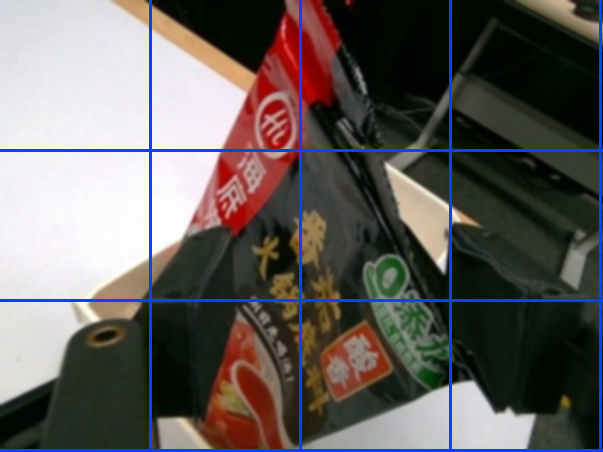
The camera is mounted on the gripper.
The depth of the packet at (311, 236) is 0.157 m.
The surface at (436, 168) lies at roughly 1.765 m from the camera.
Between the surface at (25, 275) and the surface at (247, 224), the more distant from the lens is the surface at (25, 275).
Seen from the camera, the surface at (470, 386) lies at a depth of 0.326 m.
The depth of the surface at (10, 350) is 0.249 m.
